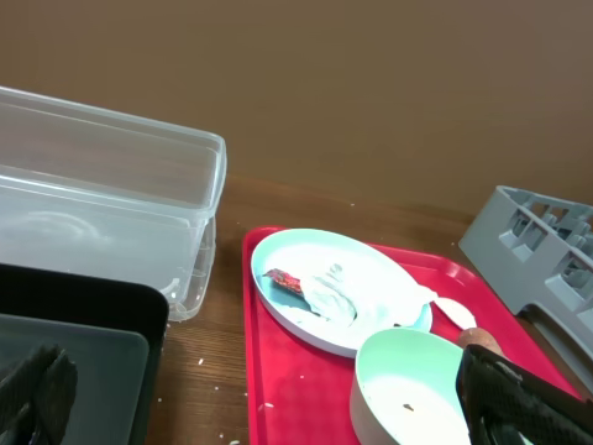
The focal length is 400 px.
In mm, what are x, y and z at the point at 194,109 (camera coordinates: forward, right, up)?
(559, -145, 160)

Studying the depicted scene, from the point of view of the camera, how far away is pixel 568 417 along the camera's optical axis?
0.212ft

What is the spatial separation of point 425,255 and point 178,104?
39.0cm

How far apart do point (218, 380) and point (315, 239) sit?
0.219 metres

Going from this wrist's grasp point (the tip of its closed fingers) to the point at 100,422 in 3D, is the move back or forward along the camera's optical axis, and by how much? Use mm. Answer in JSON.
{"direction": "forward", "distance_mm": 139}

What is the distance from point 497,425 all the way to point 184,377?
24.3 cm

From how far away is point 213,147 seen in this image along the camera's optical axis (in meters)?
0.421

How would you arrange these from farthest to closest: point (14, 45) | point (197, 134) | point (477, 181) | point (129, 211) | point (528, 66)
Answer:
point (477, 181) > point (528, 66) > point (14, 45) > point (197, 134) > point (129, 211)

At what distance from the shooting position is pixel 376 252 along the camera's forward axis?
18.59 inches

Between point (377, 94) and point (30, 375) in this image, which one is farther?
point (377, 94)

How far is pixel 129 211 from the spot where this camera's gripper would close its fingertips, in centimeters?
20.8

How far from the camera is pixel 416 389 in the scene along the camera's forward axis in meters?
0.322

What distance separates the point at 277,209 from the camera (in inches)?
21.64

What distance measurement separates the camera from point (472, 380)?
0.091m

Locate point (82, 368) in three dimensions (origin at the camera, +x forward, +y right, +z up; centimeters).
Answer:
(25.9, -14.5, -9.9)

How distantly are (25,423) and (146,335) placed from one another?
0.235m

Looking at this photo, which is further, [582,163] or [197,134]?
[582,163]

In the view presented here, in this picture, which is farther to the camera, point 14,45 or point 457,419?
point 14,45

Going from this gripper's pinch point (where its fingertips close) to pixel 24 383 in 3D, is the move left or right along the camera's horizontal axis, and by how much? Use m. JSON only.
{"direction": "left", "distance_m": 0.044}

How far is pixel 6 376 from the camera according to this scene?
0.070 m

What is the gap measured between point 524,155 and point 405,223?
222 mm

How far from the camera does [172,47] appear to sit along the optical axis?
514 mm

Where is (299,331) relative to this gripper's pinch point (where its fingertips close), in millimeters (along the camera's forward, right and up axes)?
(244, 10, -58)

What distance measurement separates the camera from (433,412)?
1.023 feet

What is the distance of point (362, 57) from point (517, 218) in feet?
0.950

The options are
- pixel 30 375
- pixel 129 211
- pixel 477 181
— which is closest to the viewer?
pixel 30 375

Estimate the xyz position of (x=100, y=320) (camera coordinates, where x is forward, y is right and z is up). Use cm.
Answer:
(29.1, -14.8, -7.4)
